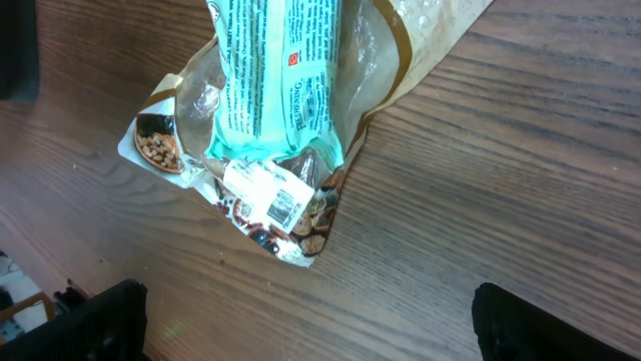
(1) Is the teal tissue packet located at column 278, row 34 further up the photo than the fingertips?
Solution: yes
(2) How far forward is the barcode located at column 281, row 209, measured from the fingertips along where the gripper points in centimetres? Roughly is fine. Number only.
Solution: 9
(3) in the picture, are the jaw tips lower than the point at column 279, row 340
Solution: no
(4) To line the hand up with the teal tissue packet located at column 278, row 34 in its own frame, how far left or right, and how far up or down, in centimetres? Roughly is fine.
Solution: 2 to the left, then 7 up
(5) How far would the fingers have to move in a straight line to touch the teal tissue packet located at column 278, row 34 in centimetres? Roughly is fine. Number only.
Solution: 10
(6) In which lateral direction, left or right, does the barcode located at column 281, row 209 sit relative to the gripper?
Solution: left
